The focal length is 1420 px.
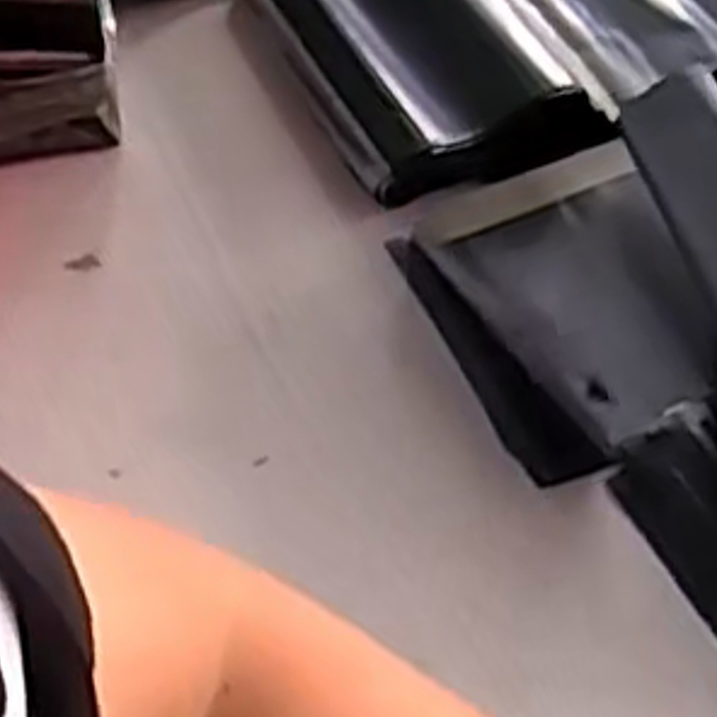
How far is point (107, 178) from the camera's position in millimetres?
771

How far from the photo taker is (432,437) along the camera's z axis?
660 mm

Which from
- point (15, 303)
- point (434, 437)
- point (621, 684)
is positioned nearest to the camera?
point (621, 684)

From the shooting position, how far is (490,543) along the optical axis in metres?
0.632

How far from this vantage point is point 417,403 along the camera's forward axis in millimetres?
674

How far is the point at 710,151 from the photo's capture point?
2.305 ft

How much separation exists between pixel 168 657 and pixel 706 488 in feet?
1.209

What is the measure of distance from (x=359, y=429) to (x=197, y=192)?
167mm

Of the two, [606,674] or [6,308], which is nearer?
[606,674]

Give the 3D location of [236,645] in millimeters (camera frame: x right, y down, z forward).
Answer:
(-28, 64, 320)

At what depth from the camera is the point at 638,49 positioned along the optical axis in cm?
80.3

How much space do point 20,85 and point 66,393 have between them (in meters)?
0.165

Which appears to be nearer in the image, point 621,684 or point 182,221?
point 621,684

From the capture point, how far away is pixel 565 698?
0.593 m

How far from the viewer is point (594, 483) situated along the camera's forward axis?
0.643 metres

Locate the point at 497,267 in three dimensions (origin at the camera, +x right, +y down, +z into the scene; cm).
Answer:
(7.2, -4.7, 73.7)

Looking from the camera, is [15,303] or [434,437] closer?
[434,437]

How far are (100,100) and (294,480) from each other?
233 mm

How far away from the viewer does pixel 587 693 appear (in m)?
0.594

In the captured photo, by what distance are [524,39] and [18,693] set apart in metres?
0.617

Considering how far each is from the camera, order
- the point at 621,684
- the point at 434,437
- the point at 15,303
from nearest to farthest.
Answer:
the point at 621,684 → the point at 434,437 → the point at 15,303

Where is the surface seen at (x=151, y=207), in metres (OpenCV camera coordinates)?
(-0.109, -0.080, 0.747)

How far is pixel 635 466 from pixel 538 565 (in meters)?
0.063
